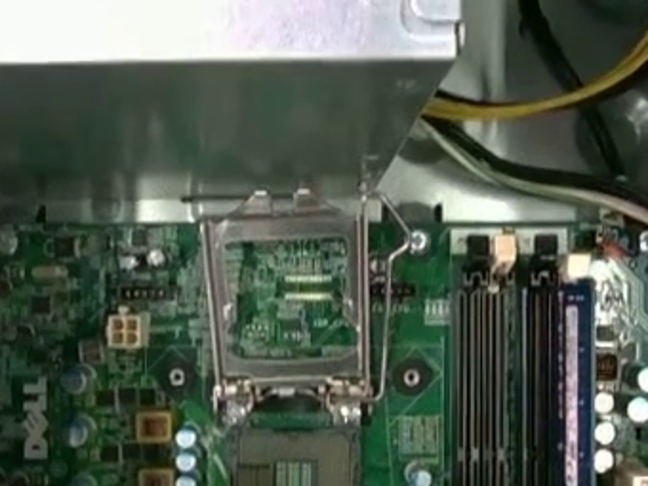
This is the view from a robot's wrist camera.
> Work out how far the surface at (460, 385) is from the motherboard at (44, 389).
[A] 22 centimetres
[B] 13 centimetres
[B]
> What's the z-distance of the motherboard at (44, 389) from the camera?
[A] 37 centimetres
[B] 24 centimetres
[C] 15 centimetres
[B]
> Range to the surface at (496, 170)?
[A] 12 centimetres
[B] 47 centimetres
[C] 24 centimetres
[C]
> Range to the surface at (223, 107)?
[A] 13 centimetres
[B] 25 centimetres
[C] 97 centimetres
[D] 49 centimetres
[A]
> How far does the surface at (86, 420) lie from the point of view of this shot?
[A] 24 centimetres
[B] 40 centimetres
[A]
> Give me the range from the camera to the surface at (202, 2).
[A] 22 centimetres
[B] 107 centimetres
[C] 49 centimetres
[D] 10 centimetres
[D]
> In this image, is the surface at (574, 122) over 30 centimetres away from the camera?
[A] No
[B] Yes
[A]
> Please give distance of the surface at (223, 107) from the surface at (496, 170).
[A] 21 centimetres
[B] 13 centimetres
[B]
